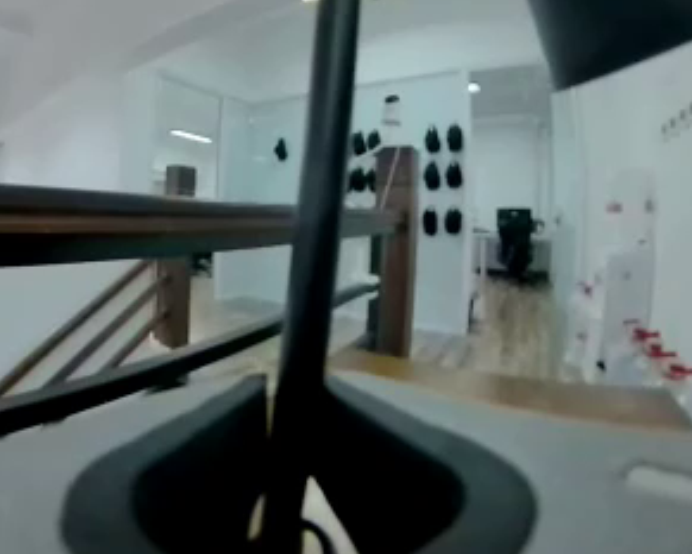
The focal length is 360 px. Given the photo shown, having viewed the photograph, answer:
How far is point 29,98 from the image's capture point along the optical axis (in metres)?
2.991

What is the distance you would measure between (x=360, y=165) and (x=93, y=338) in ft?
9.506

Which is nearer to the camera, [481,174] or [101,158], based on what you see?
[101,158]

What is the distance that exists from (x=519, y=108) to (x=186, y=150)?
433.3 cm

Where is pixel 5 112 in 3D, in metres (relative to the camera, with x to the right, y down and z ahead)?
(-4.847, -2.182, 3.355)

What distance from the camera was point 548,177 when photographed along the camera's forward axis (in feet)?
14.873

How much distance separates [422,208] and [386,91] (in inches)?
48.81

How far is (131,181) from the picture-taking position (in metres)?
2.671

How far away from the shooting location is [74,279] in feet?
5.381

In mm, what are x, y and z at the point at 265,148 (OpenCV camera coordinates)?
(-932, -1512, 3964)

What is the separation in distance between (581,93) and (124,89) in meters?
4.044

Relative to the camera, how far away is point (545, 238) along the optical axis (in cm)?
476.3

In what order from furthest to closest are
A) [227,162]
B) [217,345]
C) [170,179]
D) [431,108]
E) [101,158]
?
[227,162] → [431,108] → [101,158] → [170,179] → [217,345]

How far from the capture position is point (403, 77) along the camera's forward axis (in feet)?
10.609

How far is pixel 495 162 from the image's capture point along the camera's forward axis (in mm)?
4765

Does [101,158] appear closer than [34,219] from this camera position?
No

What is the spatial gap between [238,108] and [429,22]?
2.340 metres

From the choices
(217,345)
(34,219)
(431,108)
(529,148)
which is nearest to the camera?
(34,219)

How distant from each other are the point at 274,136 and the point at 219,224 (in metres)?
3.809

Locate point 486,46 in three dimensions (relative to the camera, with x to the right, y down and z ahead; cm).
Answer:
(140.4, -207.4, 289.4)

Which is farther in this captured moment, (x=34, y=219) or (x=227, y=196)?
(x=227, y=196)

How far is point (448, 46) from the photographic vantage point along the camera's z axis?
3.017 meters

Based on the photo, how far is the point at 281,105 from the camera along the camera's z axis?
3.793m
